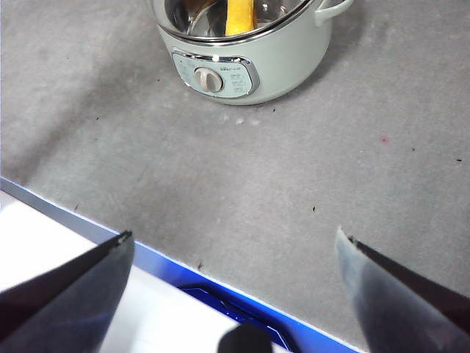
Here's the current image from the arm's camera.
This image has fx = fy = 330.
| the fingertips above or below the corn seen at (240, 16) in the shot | Below. |
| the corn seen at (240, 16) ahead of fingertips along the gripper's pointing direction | 40.6 centimeters. |
